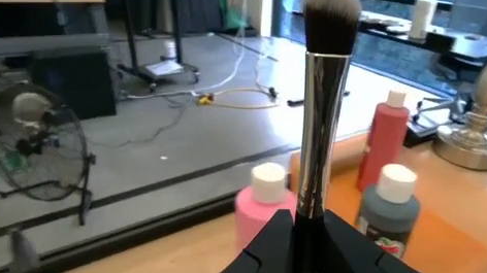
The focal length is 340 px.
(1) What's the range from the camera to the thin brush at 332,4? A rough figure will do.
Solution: 3 inches.
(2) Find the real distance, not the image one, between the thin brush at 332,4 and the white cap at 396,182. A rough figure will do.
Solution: 9 inches.
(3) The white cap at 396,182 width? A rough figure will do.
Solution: 1 inch.
